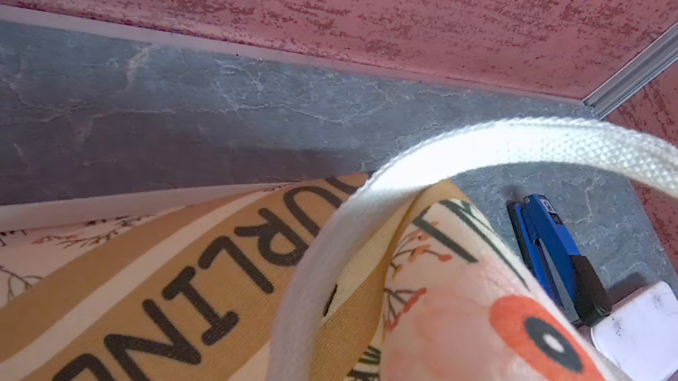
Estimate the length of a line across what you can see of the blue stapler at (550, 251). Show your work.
True size ~ 14.7 cm
Edges: (517, 202), (596, 321)
Size in the image = sqrt((596 - 517)**2 + (321 - 202)**2) = 143 px
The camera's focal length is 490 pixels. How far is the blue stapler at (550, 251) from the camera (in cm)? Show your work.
Depth = focal length * true size / size in the image = 490 * 14.7 / 143 = 50.4 cm
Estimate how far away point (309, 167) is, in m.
0.429
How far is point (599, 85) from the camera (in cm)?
79.8
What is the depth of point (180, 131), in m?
0.376
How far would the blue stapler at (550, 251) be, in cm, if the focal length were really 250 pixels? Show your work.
Depth = focal length * true size / size in the image = 250 * 14.7 / 143 = 25.7 cm
